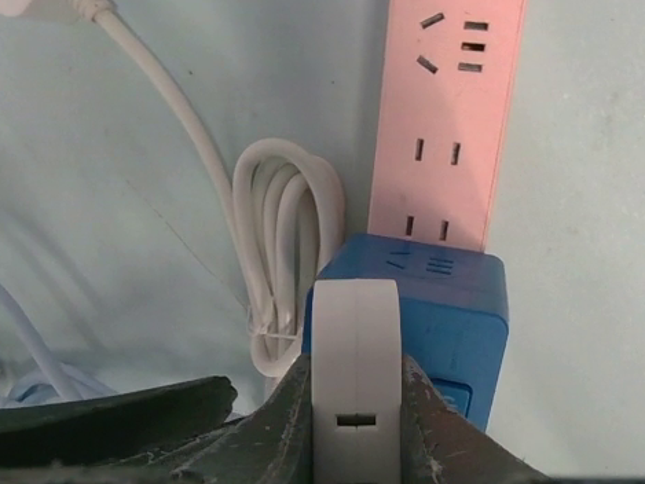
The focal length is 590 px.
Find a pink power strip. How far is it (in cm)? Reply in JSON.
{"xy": [455, 7], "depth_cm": 19.1}
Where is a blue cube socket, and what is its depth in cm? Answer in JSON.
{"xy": [451, 279], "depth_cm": 18.6}
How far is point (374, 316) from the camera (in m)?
0.109
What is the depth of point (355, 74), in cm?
23.2
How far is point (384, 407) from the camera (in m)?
0.105
